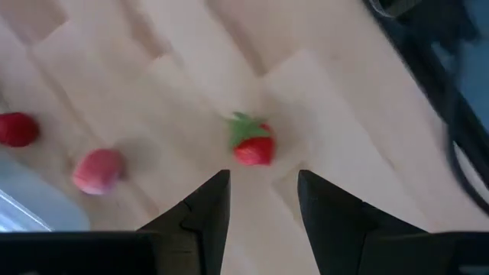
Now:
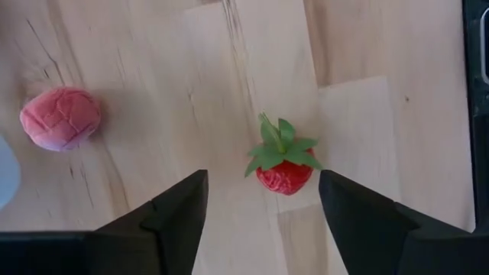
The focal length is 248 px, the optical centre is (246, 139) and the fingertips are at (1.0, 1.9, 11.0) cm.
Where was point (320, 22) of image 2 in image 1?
[238, 32]
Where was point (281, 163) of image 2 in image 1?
[243, 141]
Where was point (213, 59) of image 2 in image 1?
[178, 93]
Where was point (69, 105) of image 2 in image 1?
[97, 161]
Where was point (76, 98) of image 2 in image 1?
[100, 156]
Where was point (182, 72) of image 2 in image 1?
[161, 111]
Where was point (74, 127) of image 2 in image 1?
[104, 174]
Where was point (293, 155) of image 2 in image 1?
[251, 132]
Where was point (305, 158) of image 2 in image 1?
[262, 132]
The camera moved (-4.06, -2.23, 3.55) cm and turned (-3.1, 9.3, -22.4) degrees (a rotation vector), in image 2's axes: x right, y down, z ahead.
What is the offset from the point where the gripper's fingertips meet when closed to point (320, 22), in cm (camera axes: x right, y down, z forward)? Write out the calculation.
Same point in image 1: (238, 32)
Lens distortion: small
Without the rotation = (238, 32) rotated by (3.1, -9.3, 22.4) degrees = (243, 13)
Shift in x = 243 − 320 = -77 px
Pixels from centre = 243 − 246 = -3 px
Depth = (focal length × move right − pixels from centre × move ahead) / shift = (248 × (-4.06) − (-3) × 3.55) / (-77) = (-1006.88 − (-10.65)) / (-77) = -996.23 / (-77) = 12.9 cm
Right of the camera = (x − centre x) × depth / focal length = (320 − 246) × 12.9 / 248 = 3.8 cm
Down from the camera = (y − centre y) × depth / focal length = (22 − 139) × 12.9 / 248 = -6.1 cm
From the fingertips = (right, down, depth) − fingertips = (3.8, -6.1, 12.9) − (1.0, 1.9, 11.0) = (2.8, -8.0, 1.9) cm
Between the fingers? no
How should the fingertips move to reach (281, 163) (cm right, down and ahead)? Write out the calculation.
Same point in image 1: (243, 141)
Lens distortion: small
Without the rotation = (243, 141) rotated by (3.1, -9.3, 22.4) degrees = (205, 119)
Shift in x = 205 − 281 = -76 px
Pixels from centre = 205 − 246 = -41 px
Depth = (focal length × move right − pixels from centre × move ahead) / shift = (248 × (-4.06) − (-41) × 3.55) / (-76) = (-1006.88 − (-145.55)) / (-76) = -861.33 / (-76) = 11.3 cm
Right of the camera = (x − centre x) × depth / focal length = (281 − 246) × 11.3 / 248 = 1.6 cm
Down from the camera = (y − centre y) × depth / focal length = (163 − 139) × 11.3 / 248 = 1.1 cm
From the fingertips = (right, down, depth) − fingertips = (1.6, 1.1, 11.3) − (1.0, 1.9, 11.0) = (0.6, -0.8, 0.3) cm
Between the fingers? maybe
